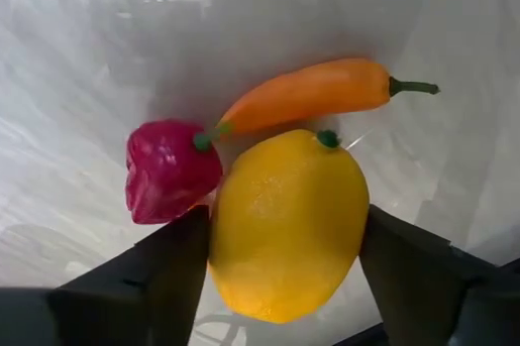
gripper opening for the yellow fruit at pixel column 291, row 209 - 1.7 inches.
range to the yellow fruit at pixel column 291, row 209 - 3.5 inches.
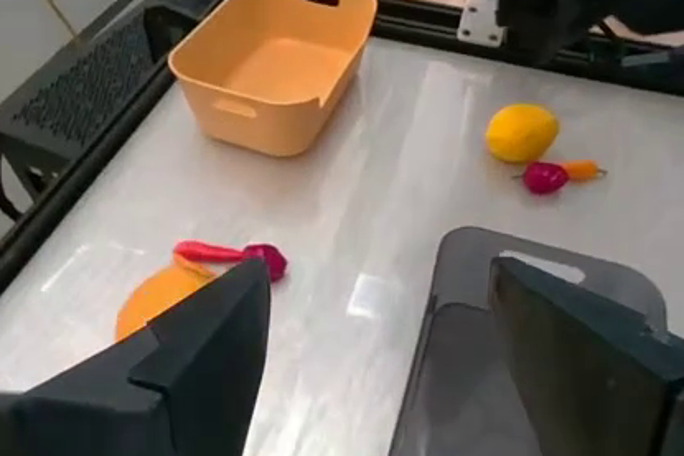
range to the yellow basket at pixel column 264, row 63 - 23.5 inches.
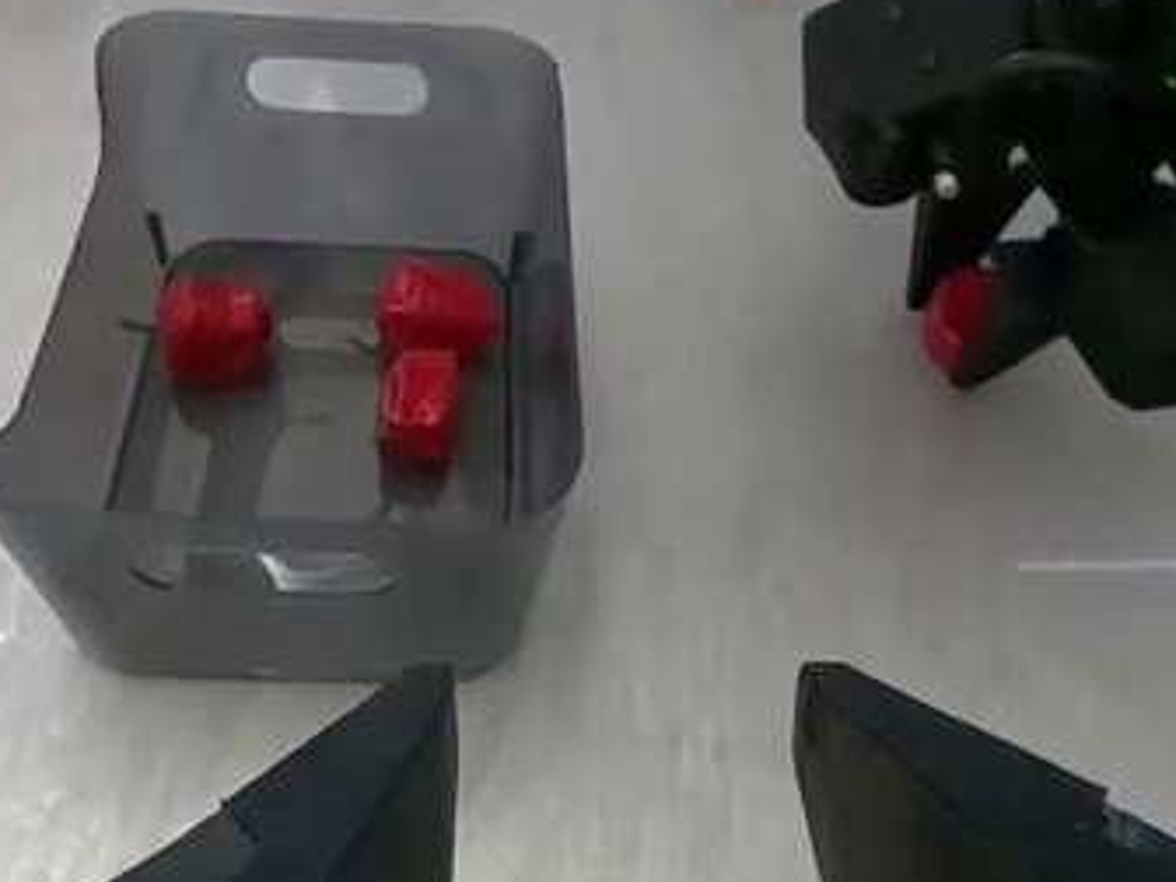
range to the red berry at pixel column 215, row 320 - 13.6 inches.
